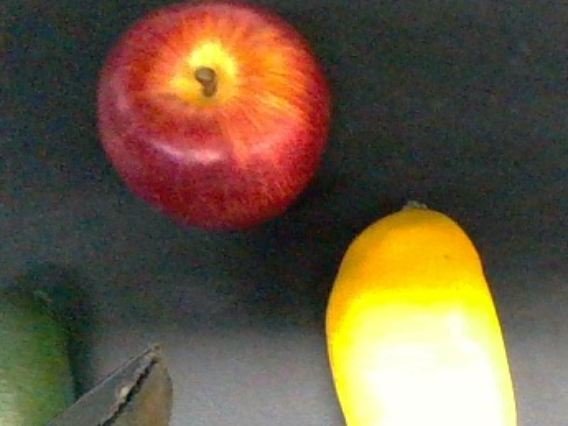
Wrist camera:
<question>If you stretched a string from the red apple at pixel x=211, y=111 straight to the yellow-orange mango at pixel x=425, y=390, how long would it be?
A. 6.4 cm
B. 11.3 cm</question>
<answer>B</answer>
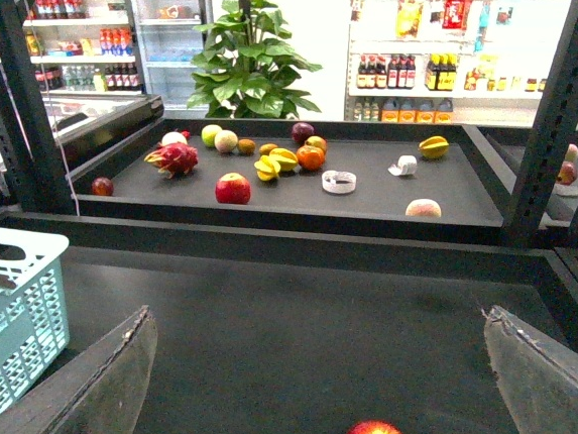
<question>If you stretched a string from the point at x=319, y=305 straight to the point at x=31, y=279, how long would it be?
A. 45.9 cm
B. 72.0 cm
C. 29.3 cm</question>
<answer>A</answer>
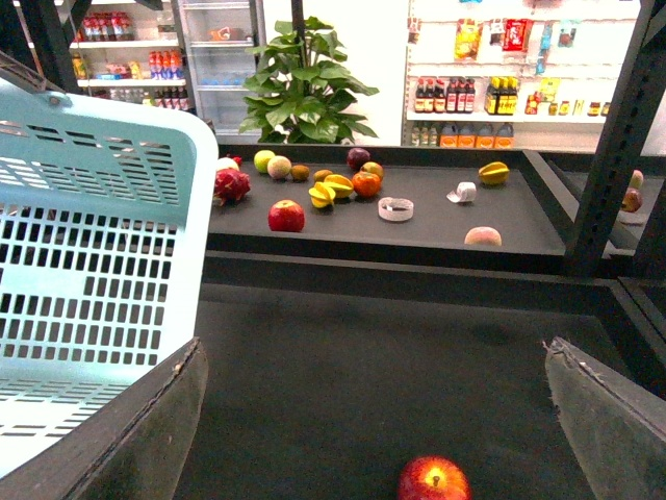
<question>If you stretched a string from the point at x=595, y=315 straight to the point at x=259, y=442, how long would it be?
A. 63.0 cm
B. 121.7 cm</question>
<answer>A</answer>
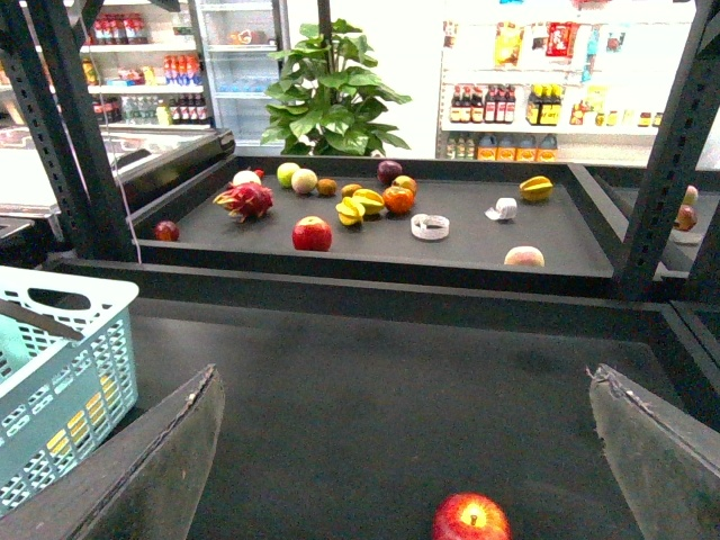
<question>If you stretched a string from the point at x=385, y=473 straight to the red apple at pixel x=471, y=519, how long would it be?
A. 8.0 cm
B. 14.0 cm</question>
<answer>B</answer>
